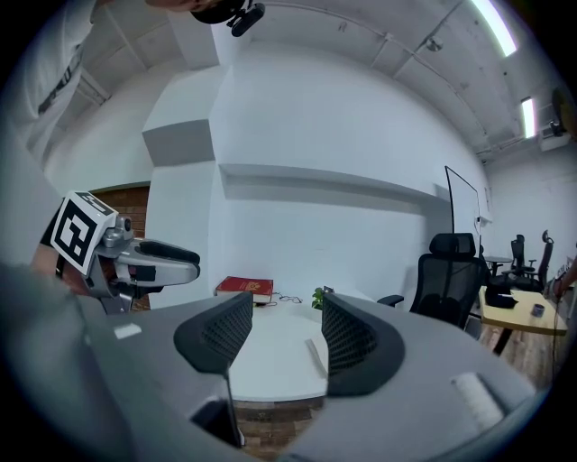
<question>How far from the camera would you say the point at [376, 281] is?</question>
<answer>33.2 inches</answer>
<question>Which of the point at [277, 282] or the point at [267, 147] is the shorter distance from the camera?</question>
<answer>The point at [267, 147]</answer>
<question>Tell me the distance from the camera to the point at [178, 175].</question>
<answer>21.8 inches</answer>
